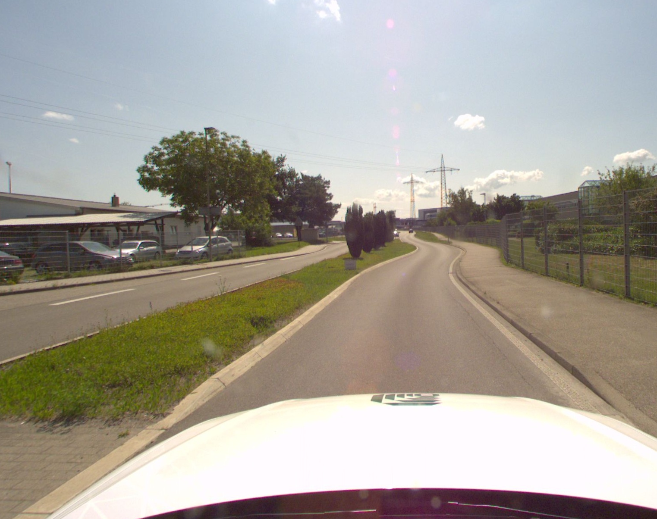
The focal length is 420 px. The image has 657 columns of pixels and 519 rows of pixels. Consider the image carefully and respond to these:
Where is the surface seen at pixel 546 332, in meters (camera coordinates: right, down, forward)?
(3.03, 1.00, 5.43)

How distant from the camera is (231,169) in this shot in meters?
38.9

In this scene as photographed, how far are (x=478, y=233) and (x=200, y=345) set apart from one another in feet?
139

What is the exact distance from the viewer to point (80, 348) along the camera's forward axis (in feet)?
20.1

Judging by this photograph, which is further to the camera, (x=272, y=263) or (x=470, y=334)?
(x=272, y=263)

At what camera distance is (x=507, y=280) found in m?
11.0

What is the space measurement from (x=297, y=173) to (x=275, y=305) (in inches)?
2162

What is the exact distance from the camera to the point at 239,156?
3805 centimetres

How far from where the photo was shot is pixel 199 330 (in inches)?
268

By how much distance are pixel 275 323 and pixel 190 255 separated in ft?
70.7

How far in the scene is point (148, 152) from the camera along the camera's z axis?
38.9 meters

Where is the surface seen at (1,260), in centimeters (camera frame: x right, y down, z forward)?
(-1158, -6, 1754)

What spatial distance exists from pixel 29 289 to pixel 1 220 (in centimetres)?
2597

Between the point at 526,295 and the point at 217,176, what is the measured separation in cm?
3290

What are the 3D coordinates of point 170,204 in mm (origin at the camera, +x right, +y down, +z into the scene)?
(-14764, -5421, 43479)

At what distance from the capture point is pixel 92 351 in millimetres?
5860

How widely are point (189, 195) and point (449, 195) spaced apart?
1863 inches

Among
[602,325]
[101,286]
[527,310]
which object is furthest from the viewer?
[101,286]

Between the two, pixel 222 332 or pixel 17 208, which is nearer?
pixel 222 332

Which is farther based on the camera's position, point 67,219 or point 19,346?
point 67,219

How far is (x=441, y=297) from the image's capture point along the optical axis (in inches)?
381

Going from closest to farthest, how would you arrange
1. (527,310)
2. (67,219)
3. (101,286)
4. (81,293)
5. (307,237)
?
(527,310)
(81,293)
(101,286)
(67,219)
(307,237)

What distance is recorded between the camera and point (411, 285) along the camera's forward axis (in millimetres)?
12294
